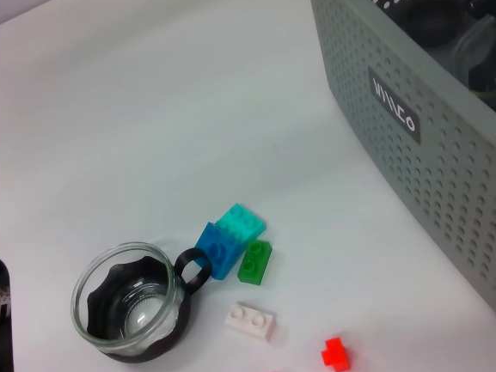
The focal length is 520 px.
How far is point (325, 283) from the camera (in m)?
0.358
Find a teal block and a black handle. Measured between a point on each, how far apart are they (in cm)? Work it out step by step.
Teal block: pixel (239, 222), depth ≈ 39.9 cm
Black handle: pixel (192, 254), depth ≈ 36.2 cm
Offset in the image plane ≈ 3.9 cm
Depth offset = 39.9 − 36.2 = 3.7 cm
Straight-line distance = √(offset in the image plane² + depth offset²) = √(3.9² + 3.7²) = 5.4 cm
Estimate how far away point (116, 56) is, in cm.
60.4
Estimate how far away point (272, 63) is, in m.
0.512
